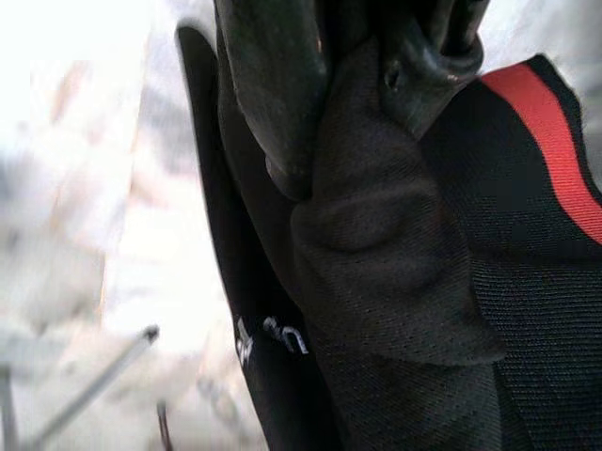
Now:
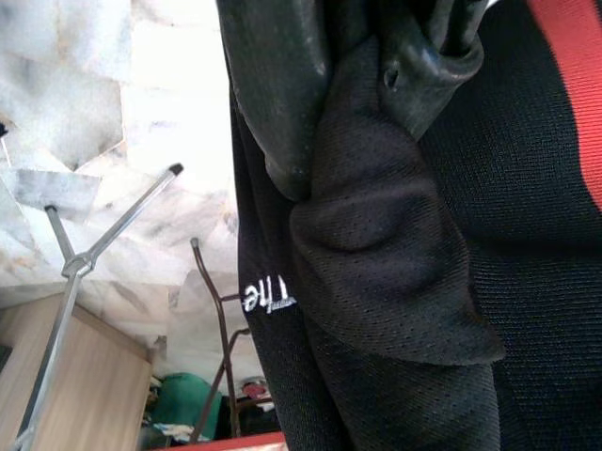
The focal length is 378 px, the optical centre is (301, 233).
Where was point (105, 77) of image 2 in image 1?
[92, 249]
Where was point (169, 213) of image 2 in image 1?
[138, 377]
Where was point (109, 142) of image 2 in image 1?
[84, 307]
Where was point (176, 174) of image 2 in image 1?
[151, 340]
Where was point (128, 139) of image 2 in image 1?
[105, 305]
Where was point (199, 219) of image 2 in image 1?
[170, 383]
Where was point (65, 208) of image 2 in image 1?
[20, 371]
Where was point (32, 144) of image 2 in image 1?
[0, 307]
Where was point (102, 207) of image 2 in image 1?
[63, 370]
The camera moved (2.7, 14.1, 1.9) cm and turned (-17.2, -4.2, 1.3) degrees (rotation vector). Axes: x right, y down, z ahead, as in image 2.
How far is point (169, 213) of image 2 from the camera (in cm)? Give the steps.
In image 1: (138, 377)
Lens distortion: small
With the camera's turn undone = (138, 377) rotated by (17.2, 4.2, -1.3) degrees = (181, 258)
Shift in y = 258 − 213 = 45 px
Pixels from centre = 258 − 233 = 25 px
Depth = (focal length × move down − pixels from centre × move ahead) ÷ shift = (378 × 14.1 − 25 × 1.9) ÷ 45 = (5329.8 − 47.5) ÷ 45 = 5282.3 ÷ 45 = 117.4 cm
